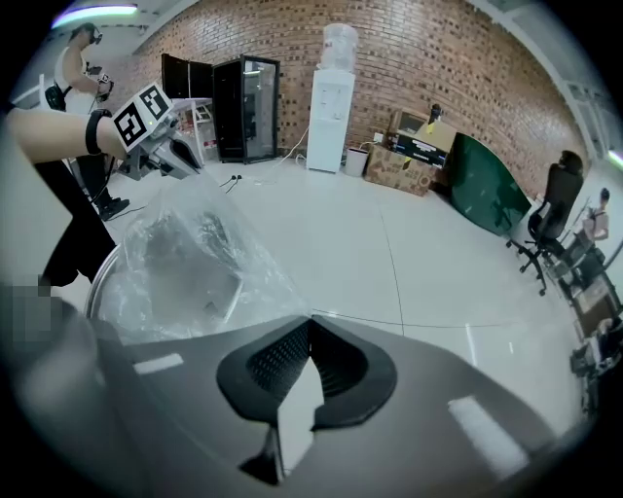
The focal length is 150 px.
### As seen in the photo, which lies farther from the camera: the spot at pixel (236, 190) or the spot at pixel (377, 279)?
1: the spot at pixel (377, 279)
2: the spot at pixel (236, 190)
2

### Looking at this photo, what's the depth of the spot at pixel (255, 168)?
1: 462.6 cm
2: 124.2 cm
3: 298.5 cm
4: 192.6 cm
2

### Can you tell me which is farther away, the spot at pixel (198, 136) or the spot at pixel (419, 148)?
1: the spot at pixel (198, 136)
2: the spot at pixel (419, 148)
1

### does the camera sit more than 200 cm from the spot at pixel (369, 172)
1: Yes
2: No
2

### The spot at pixel (366, 152) is how far from the camera?
1: 180.1 cm
2: 124.1 cm
3: 261.2 cm
4: 379.0 cm
2

